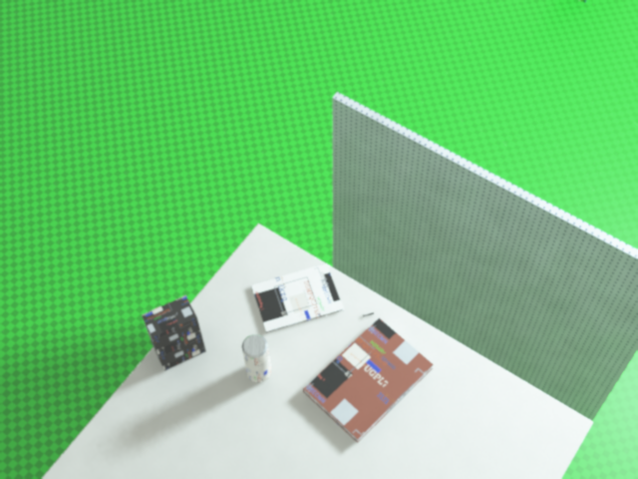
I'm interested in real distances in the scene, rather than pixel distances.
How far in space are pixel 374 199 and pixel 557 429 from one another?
0.814 m

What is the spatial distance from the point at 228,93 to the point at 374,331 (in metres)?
1.716

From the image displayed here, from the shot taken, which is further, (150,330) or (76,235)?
(76,235)

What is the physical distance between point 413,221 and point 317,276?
426 mm

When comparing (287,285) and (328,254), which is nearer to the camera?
(287,285)

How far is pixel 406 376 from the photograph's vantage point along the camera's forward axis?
2.054 meters

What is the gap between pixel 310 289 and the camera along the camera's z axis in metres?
2.179

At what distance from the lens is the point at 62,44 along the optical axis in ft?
12.225

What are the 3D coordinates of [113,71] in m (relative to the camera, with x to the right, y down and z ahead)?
(-0.774, -0.632, 3.653)

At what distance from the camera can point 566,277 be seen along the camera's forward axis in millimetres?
2290

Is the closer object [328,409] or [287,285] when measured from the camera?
[328,409]

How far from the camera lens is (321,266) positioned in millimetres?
2209

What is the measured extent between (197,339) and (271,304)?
0.198m

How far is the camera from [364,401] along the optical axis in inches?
79.78

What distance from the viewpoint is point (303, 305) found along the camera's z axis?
215.8cm

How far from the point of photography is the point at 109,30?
12.339 feet

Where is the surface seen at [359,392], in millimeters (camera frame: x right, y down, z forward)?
(85, 321, 2037)
